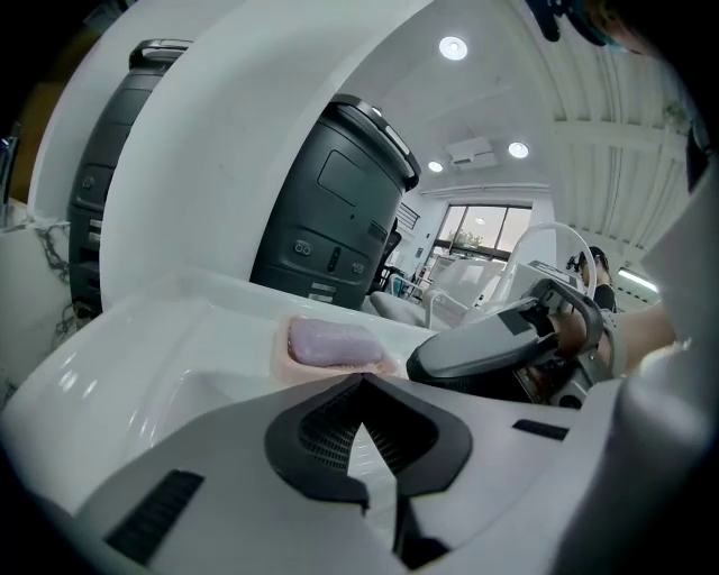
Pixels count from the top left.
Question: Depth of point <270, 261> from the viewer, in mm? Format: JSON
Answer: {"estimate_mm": 444}

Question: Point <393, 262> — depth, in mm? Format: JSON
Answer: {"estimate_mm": 6778}

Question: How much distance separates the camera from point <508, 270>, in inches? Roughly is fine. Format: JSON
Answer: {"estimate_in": 10}

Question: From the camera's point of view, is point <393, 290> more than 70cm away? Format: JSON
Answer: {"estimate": true}

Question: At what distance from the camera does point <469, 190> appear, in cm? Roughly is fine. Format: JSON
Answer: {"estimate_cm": 480}

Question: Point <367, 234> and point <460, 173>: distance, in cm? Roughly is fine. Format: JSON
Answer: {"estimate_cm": 663}

